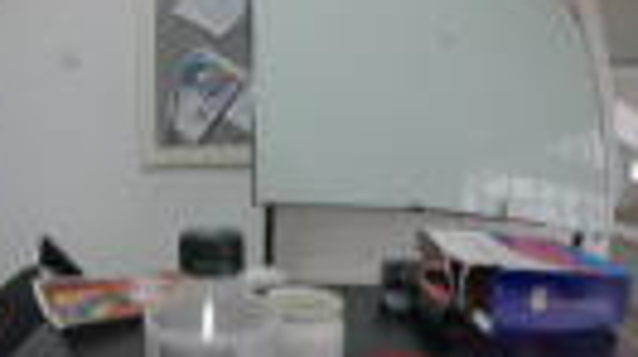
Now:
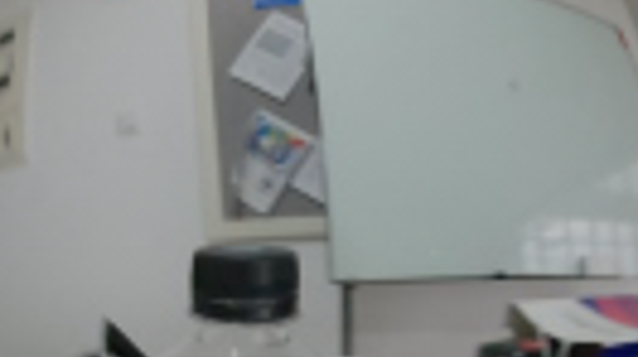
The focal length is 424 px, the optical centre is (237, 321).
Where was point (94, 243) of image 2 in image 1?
[32, 170]
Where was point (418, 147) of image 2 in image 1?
[344, 86]
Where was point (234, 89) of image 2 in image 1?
[175, 26]
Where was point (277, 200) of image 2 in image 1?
[209, 129]
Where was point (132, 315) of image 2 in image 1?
[67, 239]
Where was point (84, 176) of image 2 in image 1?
[26, 106]
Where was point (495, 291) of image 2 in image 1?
[411, 222]
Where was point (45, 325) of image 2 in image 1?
out of view
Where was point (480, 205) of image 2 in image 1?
[401, 142]
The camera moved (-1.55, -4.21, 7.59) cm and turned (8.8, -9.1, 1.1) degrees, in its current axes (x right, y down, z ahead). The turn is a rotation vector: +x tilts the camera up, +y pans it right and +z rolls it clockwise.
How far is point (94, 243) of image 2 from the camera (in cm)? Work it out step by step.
Match in image 1: (32, 170)
Lens distortion: too large to triangulate
Depth ≈ 145.5 cm
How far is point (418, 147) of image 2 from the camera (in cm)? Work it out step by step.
Match in image 1: (344, 86)
Lens distortion: too large to triangulate
Depth ≈ 84.7 cm
